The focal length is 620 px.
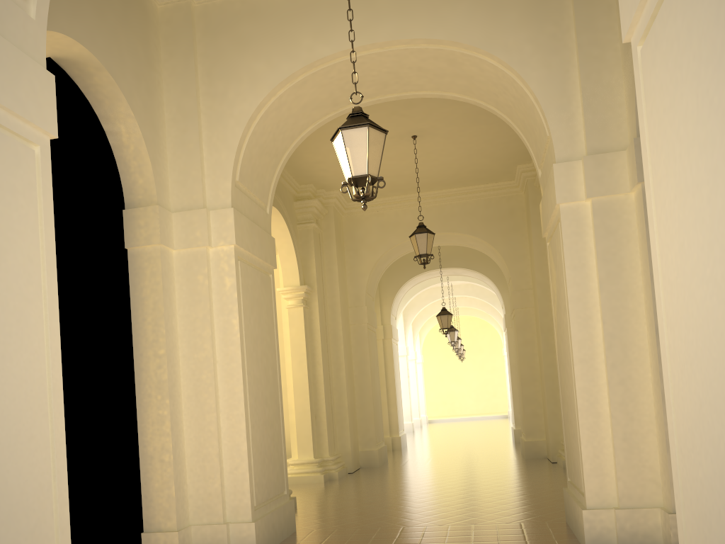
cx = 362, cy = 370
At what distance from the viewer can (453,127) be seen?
11.5m

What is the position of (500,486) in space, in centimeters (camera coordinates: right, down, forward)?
(240, 202, 1080)

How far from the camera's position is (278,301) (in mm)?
20622

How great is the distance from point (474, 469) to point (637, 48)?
35.8ft

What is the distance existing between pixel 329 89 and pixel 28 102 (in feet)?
14.9

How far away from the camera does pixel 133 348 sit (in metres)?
6.87

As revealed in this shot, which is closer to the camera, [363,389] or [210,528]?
[210,528]

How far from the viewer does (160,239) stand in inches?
267

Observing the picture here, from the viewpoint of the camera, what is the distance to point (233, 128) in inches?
282

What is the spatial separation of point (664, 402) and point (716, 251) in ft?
12.2

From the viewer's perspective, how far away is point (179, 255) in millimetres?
7125

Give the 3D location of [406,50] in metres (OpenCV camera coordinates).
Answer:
(0.49, -3.64, 7.05)

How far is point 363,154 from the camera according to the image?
5.11m

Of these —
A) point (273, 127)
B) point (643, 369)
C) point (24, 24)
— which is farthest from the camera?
point (273, 127)

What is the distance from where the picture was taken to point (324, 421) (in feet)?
45.2

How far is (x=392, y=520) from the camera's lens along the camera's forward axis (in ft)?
28.0

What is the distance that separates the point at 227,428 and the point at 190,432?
0.42 m

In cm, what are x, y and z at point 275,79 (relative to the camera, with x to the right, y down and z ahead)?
(-100, -333, 708)

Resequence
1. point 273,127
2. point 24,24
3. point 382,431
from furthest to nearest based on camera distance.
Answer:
point 382,431 > point 273,127 > point 24,24

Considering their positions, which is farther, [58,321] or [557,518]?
[557,518]

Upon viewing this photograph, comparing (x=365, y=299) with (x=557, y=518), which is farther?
(x=365, y=299)

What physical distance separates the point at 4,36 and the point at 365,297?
12028 mm

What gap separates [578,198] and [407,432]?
22.8 meters
